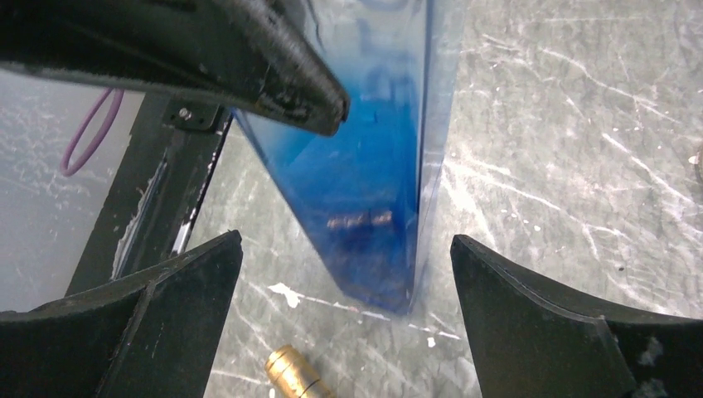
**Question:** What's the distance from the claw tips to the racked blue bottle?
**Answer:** 3.9 centimeters

